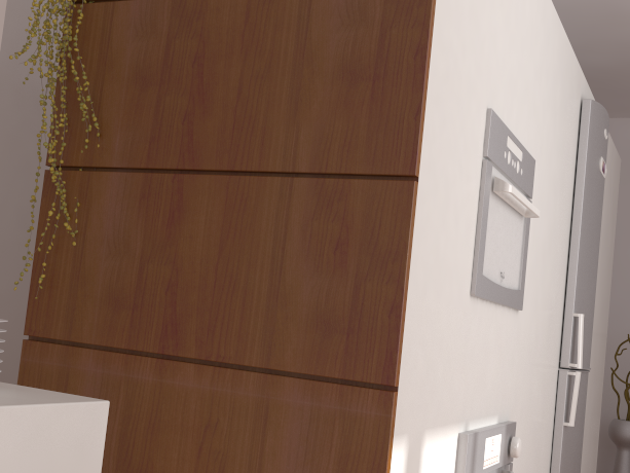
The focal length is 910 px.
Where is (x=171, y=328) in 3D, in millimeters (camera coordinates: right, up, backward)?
(-306, -195, -1917)

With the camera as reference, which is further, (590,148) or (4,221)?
(4,221)

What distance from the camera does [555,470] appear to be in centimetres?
350

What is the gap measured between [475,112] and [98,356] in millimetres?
1022

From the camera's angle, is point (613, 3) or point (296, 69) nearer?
point (296, 69)

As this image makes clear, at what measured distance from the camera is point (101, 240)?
2.02 metres

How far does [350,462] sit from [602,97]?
180 inches

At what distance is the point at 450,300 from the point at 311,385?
1.41 feet

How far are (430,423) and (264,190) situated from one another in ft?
1.98

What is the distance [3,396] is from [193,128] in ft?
3.83

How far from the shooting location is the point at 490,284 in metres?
2.35

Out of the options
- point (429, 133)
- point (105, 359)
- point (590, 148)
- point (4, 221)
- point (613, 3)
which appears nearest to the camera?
point (429, 133)

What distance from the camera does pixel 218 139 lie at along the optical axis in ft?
6.34

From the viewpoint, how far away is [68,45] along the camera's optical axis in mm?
2054

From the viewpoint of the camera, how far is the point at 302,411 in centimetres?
178

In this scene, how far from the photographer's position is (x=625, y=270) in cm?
610

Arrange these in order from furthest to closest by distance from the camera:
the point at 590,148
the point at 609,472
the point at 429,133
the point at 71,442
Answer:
1. the point at 609,472
2. the point at 590,148
3. the point at 429,133
4. the point at 71,442

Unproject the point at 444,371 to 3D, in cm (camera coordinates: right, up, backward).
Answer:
(28, -30, -203)

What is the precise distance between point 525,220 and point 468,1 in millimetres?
891

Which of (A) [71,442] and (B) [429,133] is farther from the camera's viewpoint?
(B) [429,133]

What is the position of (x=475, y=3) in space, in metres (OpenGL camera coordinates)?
(0.36, 0.52, -2.08)

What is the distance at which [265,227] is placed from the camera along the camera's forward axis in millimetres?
1861

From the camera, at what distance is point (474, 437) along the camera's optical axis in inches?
87.8
